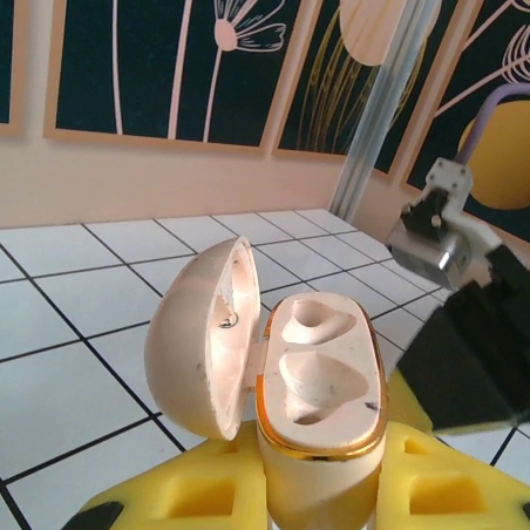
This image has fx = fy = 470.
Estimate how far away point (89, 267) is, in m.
0.475
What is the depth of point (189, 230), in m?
0.637
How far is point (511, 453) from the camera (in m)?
0.438
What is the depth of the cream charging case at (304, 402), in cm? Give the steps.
Real size: about 4.7 cm
Opposite edges: (178, 277), (376, 473)
Apparent size = sqrt((376 - 178)^2 + (473 - 277)^2) = 279 px
Distance from the camera = focal length * real size / apparent size = 470 * 4.7 / 279 = 7.9 cm
